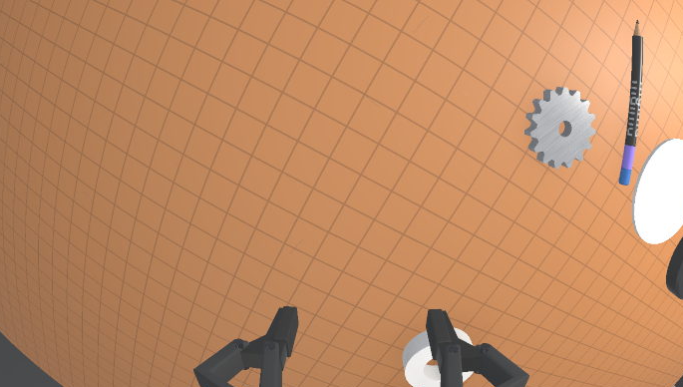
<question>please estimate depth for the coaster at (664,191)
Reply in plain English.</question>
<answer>In this image, the depth of the coaster at (664,191) is roughly 215 millimeters.</answer>
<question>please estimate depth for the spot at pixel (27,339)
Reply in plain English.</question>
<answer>In this image, the depth of the spot at pixel (27,339) is roughly 318 millimeters.</answer>
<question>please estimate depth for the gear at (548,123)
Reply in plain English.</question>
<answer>In this image, the depth of the gear at (548,123) is roughly 200 millimeters.</answer>
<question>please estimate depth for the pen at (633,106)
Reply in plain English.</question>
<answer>In this image, the depth of the pen at (633,106) is roughly 192 millimeters.</answer>
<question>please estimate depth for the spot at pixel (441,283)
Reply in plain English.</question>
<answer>In this image, the depth of the spot at pixel (441,283) is roughly 250 millimeters.</answer>
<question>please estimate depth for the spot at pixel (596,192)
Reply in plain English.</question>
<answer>In this image, the depth of the spot at pixel (596,192) is roughly 223 millimeters.</answer>
